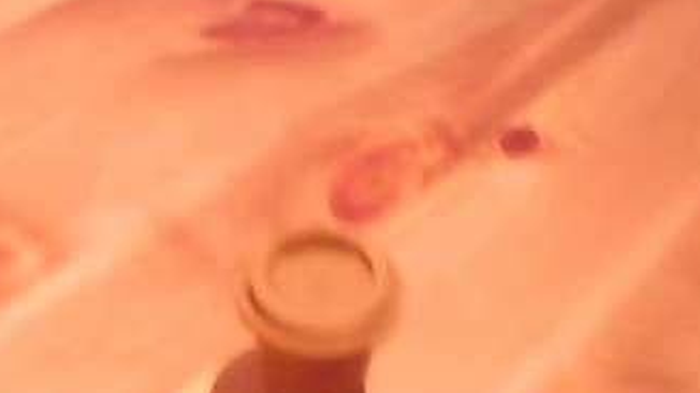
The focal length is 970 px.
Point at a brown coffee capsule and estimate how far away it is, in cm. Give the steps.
Position in the image: (318, 290)
Opposite edges: (259, 343), (398, 293)
Size in pixels = √((398 - 259)² + (343 - 293)²) = 148 px
Real size ≈ 2.7 cm
Depth = focal length × real size / size in pixels = 970 × 2.7 / 148 = 17.7 cm
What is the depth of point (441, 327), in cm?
20.5
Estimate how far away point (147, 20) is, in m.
0.292
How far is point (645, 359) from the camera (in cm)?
19.8
